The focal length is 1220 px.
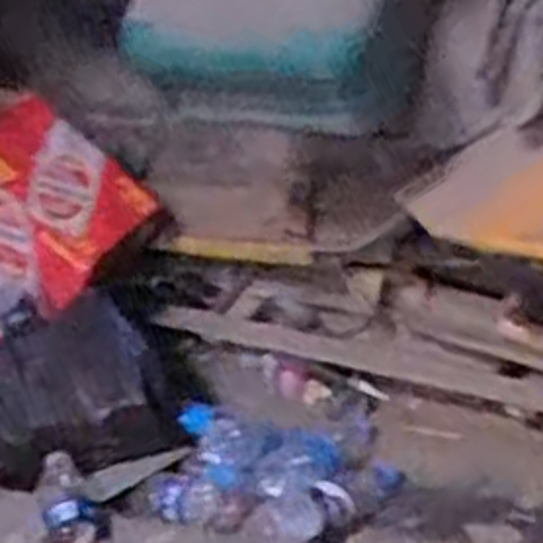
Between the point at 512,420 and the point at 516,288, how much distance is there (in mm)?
205

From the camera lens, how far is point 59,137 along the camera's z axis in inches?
69.77

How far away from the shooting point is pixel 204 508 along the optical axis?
1.62 meters

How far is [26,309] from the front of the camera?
5.880 feet

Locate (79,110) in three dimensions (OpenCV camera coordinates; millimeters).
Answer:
(-281, -236, 1796)

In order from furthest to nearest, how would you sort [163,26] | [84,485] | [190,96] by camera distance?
[84,485] > [190,96] > [163,26]

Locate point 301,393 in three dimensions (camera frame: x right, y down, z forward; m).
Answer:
(0.045, 0.180, 1.799)

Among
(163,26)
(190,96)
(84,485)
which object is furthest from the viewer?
(84,485)

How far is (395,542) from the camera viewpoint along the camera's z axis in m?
1.53

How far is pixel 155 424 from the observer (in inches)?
69.06

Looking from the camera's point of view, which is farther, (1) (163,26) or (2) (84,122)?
(2) (84,122)

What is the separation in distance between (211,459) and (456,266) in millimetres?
459

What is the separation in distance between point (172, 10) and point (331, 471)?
656 mm

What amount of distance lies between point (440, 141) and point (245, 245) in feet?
1.31

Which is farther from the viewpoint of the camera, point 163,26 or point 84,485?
point 84,485

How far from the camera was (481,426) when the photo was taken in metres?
1.71

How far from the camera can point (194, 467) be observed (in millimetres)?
1669

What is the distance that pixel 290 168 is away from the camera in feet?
6.31

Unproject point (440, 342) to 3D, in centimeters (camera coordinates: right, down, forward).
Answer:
(24.9, 10.5, 179.6)

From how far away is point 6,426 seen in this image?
1.71m

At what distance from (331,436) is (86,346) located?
38.4cm

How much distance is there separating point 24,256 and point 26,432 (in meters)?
0.26

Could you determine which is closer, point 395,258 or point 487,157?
point 487,157
